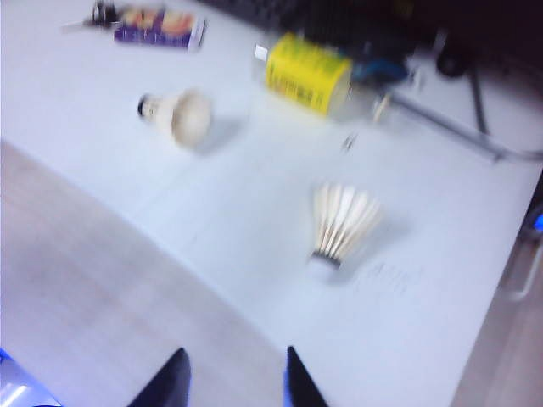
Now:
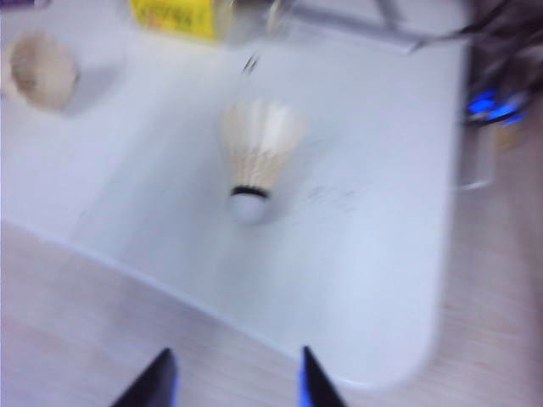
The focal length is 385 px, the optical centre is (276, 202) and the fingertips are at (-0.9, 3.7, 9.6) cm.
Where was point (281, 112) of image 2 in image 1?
[366, 202]
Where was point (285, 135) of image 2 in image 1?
[365, 220]
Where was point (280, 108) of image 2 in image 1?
[366, 199]
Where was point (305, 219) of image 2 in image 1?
[364, 289]
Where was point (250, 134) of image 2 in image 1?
[339, 212]
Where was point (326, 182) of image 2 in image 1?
[389, 262]
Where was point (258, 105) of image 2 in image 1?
[349, 192]
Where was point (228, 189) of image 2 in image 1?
[310, 249]
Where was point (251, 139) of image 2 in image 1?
[339, 216]
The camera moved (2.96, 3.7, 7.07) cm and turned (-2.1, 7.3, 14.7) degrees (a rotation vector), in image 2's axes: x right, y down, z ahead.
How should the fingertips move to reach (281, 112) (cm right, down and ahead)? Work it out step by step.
In image 1: (366, 202)
Lens distortion: small
With the camera's turn undone = (366, 202) rotated by (2.1, -7.3, -14.7) degrees = (311, 172)
Parallax in y = 172 - 112 = 60 px
Pixels from centre = 172 - 202 = -30 px
Depth = (focal length * move down - pixels from centre * move ahead) / parallax = (385 * 3.7 - (-30) * 7.07) / 60 = (1424.5 - (-212.1)) / 60 = 1636.6 / 60 = 27.3 cm
Right of the camera = (x - centre x) * depth / focal length = (281 - 276) * 27.3 / 385 = 0.4 cm
Down from the camera = (y - centre y) * depth / focal length = (112 - 202) * 27.3 / 385 = -6.4 cm
Offset = (right, down, depth) - fingertips = (0.4, -6.4, 27.3) - (-0.9, 3.7, 9.6) = (1.3, -10.1, 17.7) cm
Between the fingers? no
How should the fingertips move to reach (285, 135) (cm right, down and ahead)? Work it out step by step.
In image 1: (365, 220)
Lens distortion: small
With the camera's turn undone = (365, 220) rotated by (2.1, -7.3, -14.7) degrees = (315, 189)
Parallax in y = 189 - 135 = 54 px
Pixels from centre = 189 - 202 = -13 px
Depth = (focal length * move down - pixels from centre * move ahead) / parallax = (385 * 3.7 - (-13) * 7.07) / 54 = (1424.5 - (-91.91)) / 54 = 1516.41 / 54 = 28.1 cm
Right of the camera = (x - centre x) * depth / focal length = (285 - 276) * 28.1 / 385 = 0.7 cm
Down from the camera = (y - centre y) * depth / focal length = (135 - 202) * 28.1 / 385 = -4.9 cm
Offset = (right, down, depth) - fingertips = (0.7, -4.9, 28.1) - (-0.9, 3.7, 9.6) = (1.6, -8.6, 18.5) cm
Between the fingers? no
